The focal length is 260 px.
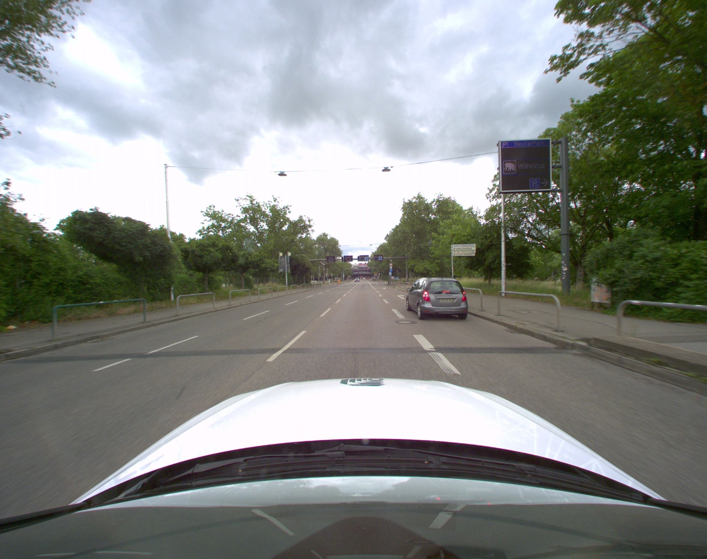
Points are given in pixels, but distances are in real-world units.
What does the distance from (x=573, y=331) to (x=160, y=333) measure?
11.9m

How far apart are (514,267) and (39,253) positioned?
87.5 feet

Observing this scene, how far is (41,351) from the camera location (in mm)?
6648

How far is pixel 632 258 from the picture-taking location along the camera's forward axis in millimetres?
8667

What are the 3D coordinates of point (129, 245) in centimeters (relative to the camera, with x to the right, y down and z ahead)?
(-1091, -150, 1258)

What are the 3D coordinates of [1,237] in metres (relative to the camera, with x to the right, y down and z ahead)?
(-11.74, -1.30, 8.70)

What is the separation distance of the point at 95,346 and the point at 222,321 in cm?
373

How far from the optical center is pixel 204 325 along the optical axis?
977cm

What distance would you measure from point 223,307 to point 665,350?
16.9 m

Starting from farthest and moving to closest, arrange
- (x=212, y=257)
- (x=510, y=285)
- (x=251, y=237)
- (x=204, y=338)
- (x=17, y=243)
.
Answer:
(x=251, y=237), (x=212, y=257), (x=510, y=285), (x=17, y=243), (x=204, y=338)

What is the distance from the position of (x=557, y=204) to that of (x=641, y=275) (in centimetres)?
893

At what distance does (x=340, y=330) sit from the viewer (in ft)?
25.6

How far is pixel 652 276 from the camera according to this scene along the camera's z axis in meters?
7.89

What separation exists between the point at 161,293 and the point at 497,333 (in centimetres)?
1844

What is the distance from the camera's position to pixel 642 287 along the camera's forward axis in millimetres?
8375

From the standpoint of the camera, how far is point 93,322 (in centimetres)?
1031

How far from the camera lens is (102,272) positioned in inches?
502

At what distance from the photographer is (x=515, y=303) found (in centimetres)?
1274

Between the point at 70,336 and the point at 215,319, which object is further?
the point at 215,319

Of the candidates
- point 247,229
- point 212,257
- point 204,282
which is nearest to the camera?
point 212,257

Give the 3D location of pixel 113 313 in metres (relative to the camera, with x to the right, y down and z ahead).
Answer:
(-11.50, 1.66, 12.42)

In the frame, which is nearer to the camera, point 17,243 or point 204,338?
point 204,338

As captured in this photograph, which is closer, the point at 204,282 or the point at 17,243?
the point at 17,243
